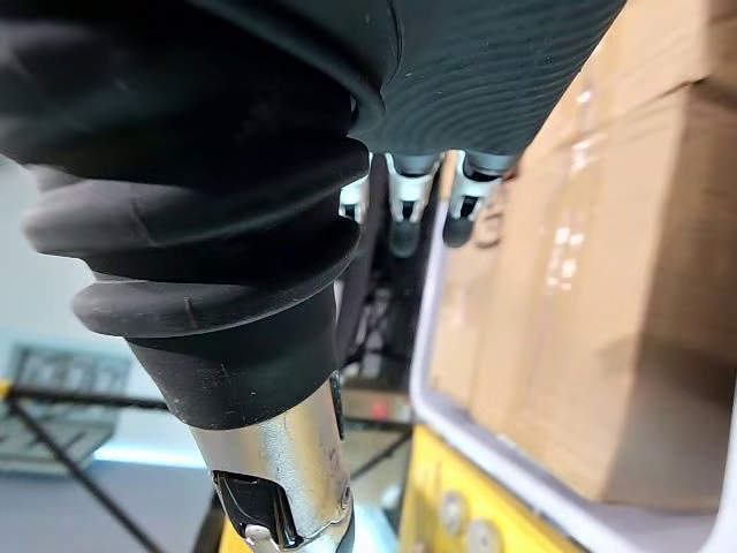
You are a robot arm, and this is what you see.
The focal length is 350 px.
What depth would a depth sensor at the camera report for the surface at (579, 217)?
Answer:
Depth: 9.4 in.
Please tell me the depth of the surface at (198, 254) as seen from the camera.
Answer:
2.3 in or so.
Of the two, the surface at (531, 96) and the surface at (627, 393), which is closest to the camera?
Answer:
Pretty sure it's the surface at (531, 96).
Determine whether the surface at (562, 85) is positioned farther from the camera than the surface at (662, 166).
Answer:
nope
